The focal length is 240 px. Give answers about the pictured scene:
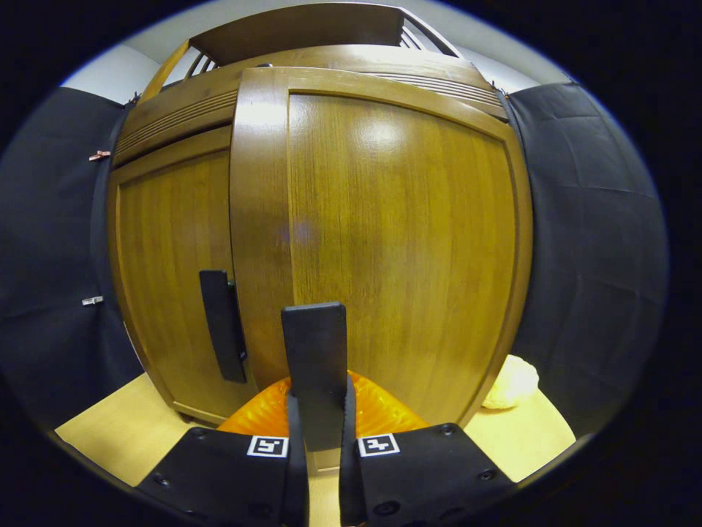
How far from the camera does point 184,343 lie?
0.241 metres

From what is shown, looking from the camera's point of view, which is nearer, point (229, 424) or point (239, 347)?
point (229, 424)

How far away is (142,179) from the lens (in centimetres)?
19.5

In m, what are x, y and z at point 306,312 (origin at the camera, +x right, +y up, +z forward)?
(-0.020, -0.026, 0.105)

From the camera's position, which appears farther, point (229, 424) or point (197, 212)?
point (197, 212)

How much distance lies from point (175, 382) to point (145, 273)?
0.734ft

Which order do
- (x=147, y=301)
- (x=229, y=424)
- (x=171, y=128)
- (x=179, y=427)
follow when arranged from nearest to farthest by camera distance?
(x=229, y=424) → (x=171, y=128) → (x=147, y=301) → (x=179, y=427)

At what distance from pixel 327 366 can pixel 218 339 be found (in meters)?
0.165

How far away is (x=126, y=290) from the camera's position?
219 millimetres

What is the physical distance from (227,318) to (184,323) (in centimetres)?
9.6

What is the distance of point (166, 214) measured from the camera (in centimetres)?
20.6

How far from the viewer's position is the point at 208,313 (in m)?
0.200

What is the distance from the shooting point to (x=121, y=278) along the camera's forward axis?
21.2 cm

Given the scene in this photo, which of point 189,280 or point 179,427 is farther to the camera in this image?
point 179,427

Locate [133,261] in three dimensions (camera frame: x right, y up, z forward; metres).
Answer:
(-0.288, 0.005, 0.214)

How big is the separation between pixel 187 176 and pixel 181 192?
2.2 cm

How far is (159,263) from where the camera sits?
0.710 feet

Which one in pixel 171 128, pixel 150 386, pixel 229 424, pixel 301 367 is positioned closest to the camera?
pixel 229 424

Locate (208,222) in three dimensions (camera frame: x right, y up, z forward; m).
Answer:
(-0.148, 0.051, 0.209)

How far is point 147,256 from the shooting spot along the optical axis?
21.4 centimetres

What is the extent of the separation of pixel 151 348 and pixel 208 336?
0.146 m

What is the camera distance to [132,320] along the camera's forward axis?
226 millimetres

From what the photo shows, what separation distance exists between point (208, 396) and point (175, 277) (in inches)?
9.08
